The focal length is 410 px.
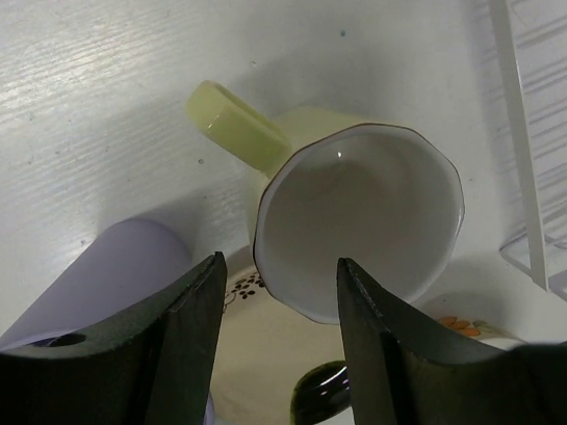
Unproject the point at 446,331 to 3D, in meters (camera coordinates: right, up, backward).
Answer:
(0.033, -0.024, -0.080)

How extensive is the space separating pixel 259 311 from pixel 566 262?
258 millimetres

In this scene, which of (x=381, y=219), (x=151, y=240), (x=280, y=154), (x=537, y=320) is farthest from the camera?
(x=537, y=320)

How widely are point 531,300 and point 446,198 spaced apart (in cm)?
24.6

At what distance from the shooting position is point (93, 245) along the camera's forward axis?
0.23 m

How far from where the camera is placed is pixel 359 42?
0.779ft

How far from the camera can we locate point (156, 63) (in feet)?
0.73

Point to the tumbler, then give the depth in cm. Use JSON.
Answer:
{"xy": [100, 275], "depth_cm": 17.6}

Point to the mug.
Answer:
(360, 222)

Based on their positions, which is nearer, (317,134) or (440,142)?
(317,134)

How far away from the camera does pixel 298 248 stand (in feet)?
0.61

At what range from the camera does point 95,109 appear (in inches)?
8.93

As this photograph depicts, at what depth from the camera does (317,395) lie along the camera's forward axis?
1.040ft

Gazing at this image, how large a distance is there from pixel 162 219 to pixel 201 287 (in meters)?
0.15

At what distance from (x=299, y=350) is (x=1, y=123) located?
24.0 centimetres

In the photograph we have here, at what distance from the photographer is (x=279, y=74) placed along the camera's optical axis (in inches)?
9.31

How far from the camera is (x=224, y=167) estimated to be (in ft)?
0.82

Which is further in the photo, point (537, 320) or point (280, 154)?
point (537, 320)

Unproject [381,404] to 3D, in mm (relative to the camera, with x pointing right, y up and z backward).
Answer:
(18, -35, -72)
